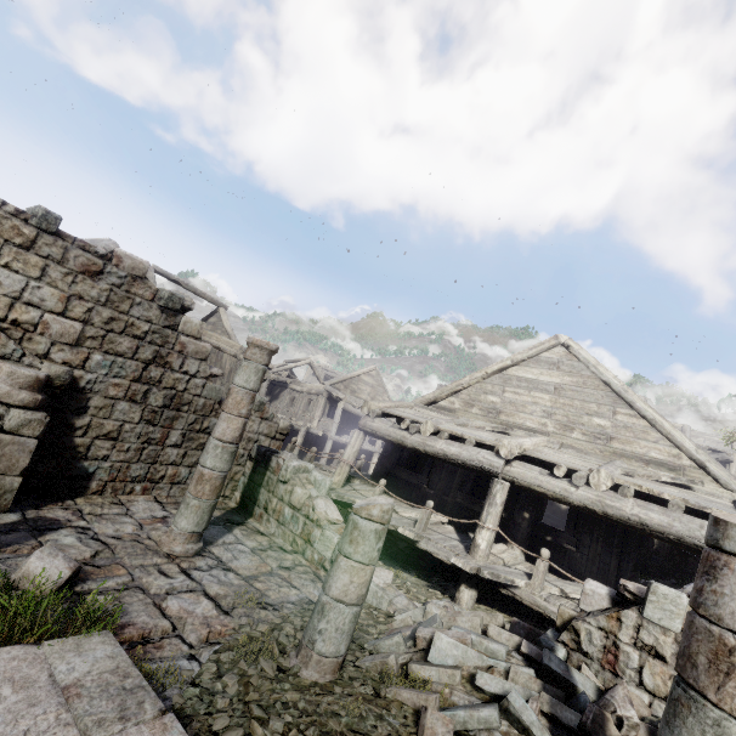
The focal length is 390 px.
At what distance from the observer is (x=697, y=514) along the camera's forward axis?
8.17 m

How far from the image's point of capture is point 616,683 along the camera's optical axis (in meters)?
4.88

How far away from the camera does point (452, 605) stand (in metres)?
6.70

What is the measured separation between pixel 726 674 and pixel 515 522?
752cm

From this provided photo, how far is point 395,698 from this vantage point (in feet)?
14.4

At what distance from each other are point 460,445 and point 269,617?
5.73 metres

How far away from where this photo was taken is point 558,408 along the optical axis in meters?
10.8

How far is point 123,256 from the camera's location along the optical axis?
7579 millimetres

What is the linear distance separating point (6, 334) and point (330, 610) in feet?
22.1

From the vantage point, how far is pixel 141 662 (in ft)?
13.0

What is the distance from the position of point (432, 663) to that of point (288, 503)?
4.97m

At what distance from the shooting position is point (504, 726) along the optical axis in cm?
404

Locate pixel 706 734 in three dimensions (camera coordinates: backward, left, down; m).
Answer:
(-2.59, -2.32, 2.52)

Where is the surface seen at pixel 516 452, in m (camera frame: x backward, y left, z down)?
(-8.57, -3.32, 1.91)

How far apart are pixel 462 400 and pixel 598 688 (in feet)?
27.8

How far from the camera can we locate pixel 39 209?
660 centimetres

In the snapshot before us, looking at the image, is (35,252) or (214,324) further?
(214,324)

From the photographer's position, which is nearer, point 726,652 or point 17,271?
point 726,652

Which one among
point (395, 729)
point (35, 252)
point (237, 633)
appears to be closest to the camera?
point (395, 729)

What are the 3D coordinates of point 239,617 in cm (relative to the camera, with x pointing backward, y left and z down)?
(-544, 179, 352)

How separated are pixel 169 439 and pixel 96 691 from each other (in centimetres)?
626

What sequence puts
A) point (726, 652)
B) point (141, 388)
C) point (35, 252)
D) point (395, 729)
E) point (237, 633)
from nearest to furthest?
1. point (726, 652)
2. point (395, 729)
3. point (237, 633)
4. point (35, 252)
5. point (141, 388)
